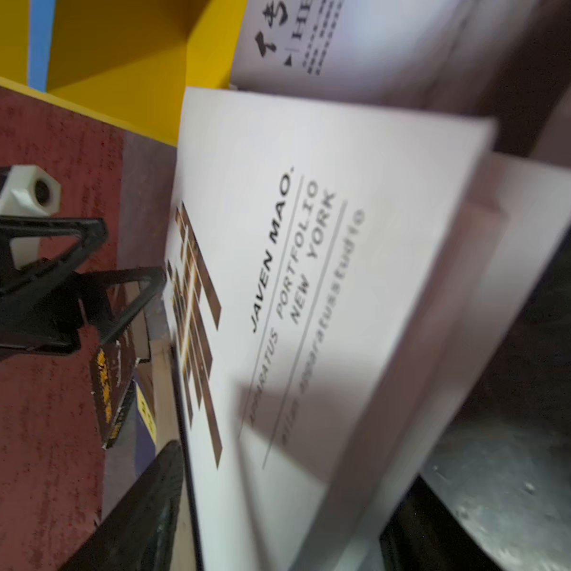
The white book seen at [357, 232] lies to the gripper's right.
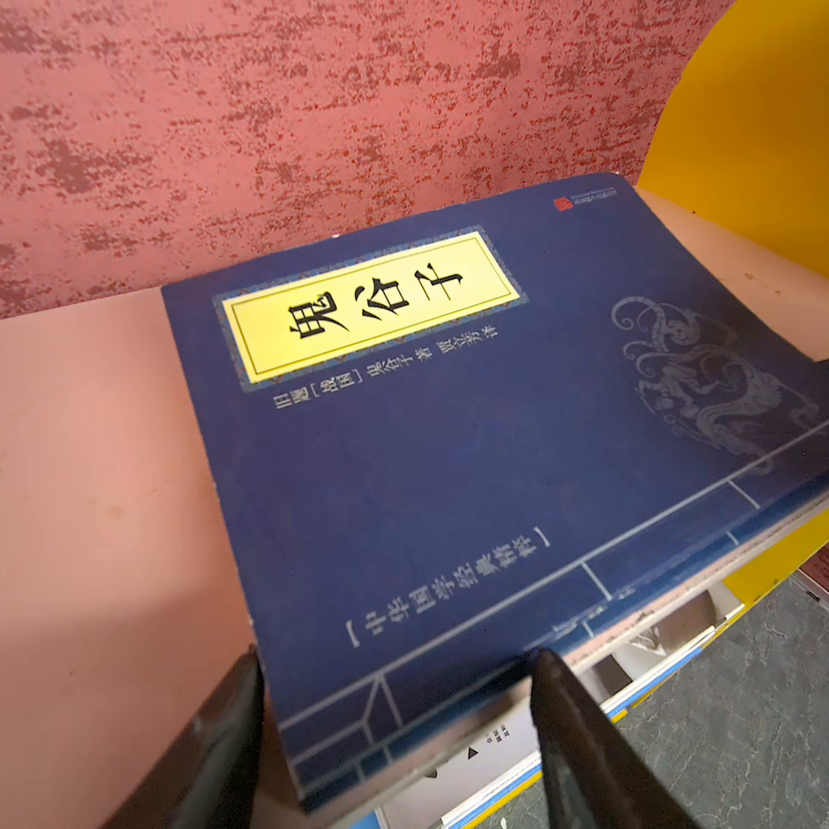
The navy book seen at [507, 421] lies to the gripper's right.
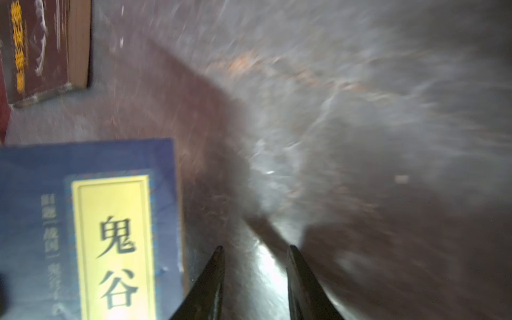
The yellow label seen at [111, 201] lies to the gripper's left.
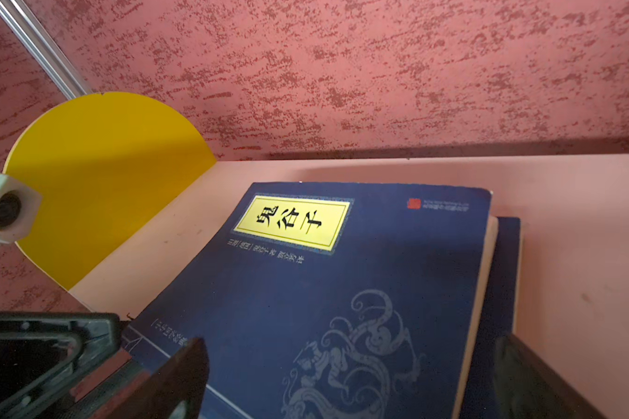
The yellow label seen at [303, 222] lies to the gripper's left.
